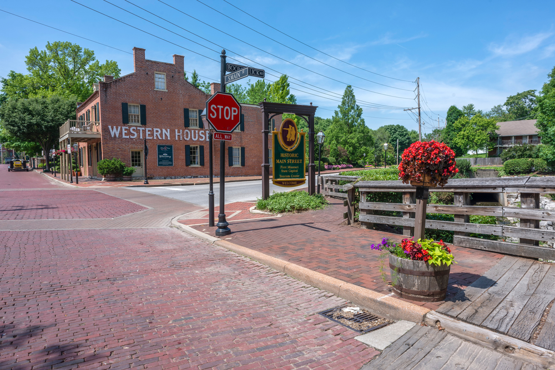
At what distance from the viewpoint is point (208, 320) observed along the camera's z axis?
3.71m

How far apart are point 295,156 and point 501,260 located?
759 centimetres

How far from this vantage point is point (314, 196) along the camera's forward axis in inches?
464

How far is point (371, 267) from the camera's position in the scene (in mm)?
5074

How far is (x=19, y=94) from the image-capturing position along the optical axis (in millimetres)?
49438

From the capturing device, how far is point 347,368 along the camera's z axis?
9.23 feet

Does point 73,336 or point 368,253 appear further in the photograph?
point 368,253

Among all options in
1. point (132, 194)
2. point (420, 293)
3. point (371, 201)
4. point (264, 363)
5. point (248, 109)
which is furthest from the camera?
point (248, 109)

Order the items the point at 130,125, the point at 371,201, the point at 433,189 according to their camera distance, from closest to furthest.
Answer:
the point at 433,189 → the point at 371,201 → the point at 130,125

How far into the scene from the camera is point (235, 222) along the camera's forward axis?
31.3ft

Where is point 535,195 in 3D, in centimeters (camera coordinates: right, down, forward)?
(391, 16, 501)

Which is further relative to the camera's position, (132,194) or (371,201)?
(132,194)

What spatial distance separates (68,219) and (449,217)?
37.2ft

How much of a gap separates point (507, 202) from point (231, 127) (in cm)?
1709

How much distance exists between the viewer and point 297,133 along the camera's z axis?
1173cm

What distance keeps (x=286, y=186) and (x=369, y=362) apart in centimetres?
895

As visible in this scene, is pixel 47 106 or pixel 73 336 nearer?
pixel 73 336

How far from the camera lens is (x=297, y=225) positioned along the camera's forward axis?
8.70 m

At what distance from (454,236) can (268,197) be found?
21.9ft

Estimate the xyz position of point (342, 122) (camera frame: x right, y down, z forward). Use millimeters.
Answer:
(10369, -10057, 53094)

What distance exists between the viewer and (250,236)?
7688 millimetres

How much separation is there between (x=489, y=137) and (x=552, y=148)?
34437mm

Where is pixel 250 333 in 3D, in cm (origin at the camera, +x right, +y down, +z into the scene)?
(-28, 154, 342)
